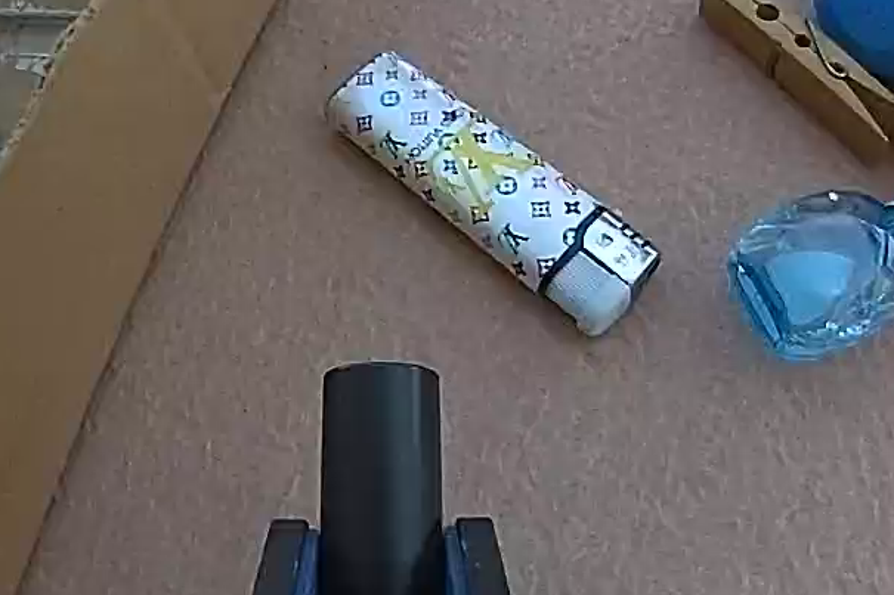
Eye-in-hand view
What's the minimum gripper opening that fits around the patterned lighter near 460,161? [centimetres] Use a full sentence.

The patterned lighter near 460,161 is roughly 2.3 centimetres across.

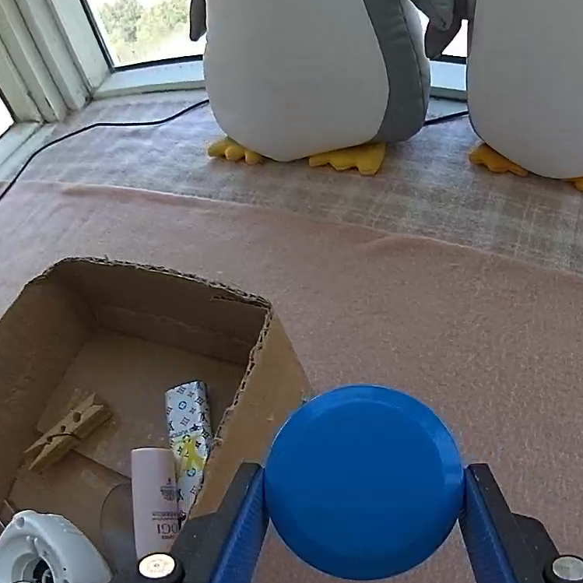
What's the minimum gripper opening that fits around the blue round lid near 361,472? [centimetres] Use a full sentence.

The blue round lid near 361,472 is roughly 4.5 centimetres across.

